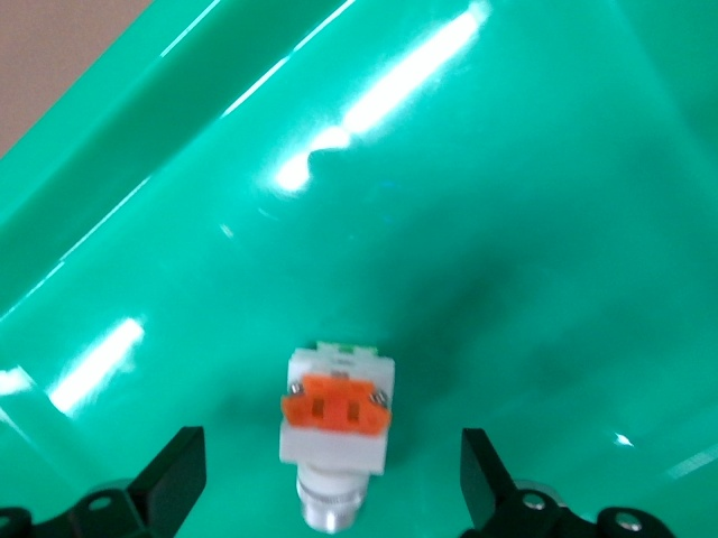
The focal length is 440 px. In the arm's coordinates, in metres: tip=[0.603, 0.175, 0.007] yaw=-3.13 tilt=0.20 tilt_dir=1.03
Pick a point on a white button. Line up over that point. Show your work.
White button: at (334, 420)
Going straight down, the gripper lands at: (335, 438)
Gap right in the image ≈ 0.004 m
Gap up in the image ≈ 0.021 m
Image right, in the arm's axes = (cos(yaw), sin(yaw)) = (cos(-3.13), sin(-3.13)) = (-1.000, -0.012)
Image up, in the arm's axes = (-sin(yaw), cos(yaw)) = (0.012, -1.000)
Move = gap right × image right + gap up × image up = 0.004 × (-1.000, -0.012) + 0.021 × (0.012, -1.000) = (-0.004, -0.021) m
Target = tip + move = (0.603, 0.175) + (-0.004, -0.021) = (0.599, 0.154) m
Distance to move = √((-0.004)² + (-0.021)²) = 0.021 m
Lined up before moving (within 0.02 m)? 0.021 ≥ 0.02, so no
